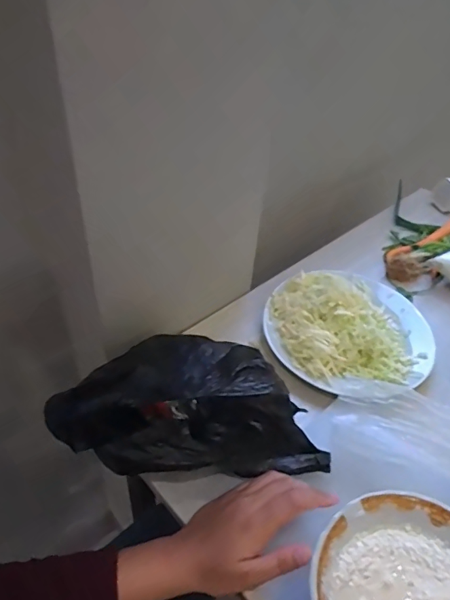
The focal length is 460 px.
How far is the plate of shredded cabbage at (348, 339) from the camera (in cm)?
60.8
